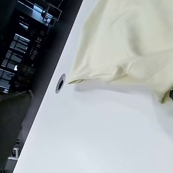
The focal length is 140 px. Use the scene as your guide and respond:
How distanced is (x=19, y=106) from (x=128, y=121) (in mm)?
108

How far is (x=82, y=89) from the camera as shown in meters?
0.303

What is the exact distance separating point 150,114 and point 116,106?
58 millimetres

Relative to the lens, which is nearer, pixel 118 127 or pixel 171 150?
pixel 171 150

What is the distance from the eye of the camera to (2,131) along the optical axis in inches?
2.99

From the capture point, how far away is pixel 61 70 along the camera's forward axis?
1.752ft

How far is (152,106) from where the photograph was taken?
0.423 feet

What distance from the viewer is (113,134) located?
0.167 m

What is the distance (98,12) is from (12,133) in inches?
14.60

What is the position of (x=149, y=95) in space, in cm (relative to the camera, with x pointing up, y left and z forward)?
(-0.9, -6.4, 13.9)

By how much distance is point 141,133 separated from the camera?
131 mm

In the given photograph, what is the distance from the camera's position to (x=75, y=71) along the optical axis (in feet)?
1.165

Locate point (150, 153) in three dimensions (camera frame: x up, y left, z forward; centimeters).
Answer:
(-5.8, -5.5, 11.6)

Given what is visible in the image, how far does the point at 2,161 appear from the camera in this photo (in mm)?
75

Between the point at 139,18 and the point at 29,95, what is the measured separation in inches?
7.34
